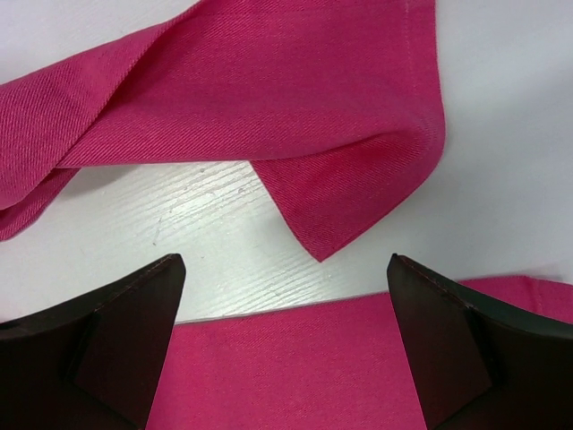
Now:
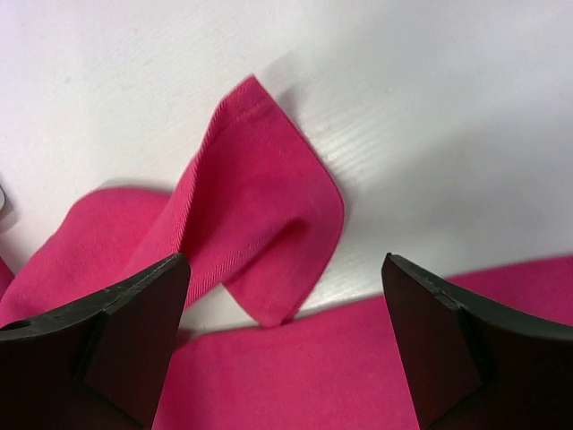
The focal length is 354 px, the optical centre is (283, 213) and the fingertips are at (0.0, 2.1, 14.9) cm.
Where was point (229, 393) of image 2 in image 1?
[200, 384]
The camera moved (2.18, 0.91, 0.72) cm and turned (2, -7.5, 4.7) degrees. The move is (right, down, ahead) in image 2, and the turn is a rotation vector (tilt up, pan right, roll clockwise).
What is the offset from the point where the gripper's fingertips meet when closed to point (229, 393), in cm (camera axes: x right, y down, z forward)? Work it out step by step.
In image 1: (200, 384)
Lens distortion: small
Corrected for the turn = (200, 384) rotated by (-2, 7.5, -4.7) degrees = (261, 400)
Parallax in x = 261 − 229 = 32 px
Pixels from centre = 261 − 283 = -22 px
Depth = (focal length × move right − pixels from centre × move ahead) ÷ parallax = (354 × 2.18 − (-22) × 0.72) ÷ 32 = (771.72 − (-15.84)) ÷ 32 = 787.56 ÷ 32 = 24.6 cm
Right of the camera = (x − centre x) × depth ÷ focal length = (229 − 283) × 24.6 ÷ 354 = -3.8 cm
Down from the camera = (y − centre y) × depth ÷ focal length = (393 − 213) × 24.6 ÷ 354 = 12.5 cm
Offset = (right, down, depth) − fingertips = (-3.8, 12.5, 24.6) − (0.0, 2.1, 14.9) = (-3.8, 10.4, 9.7) cm
Would the fingertips close on that exact spot? no
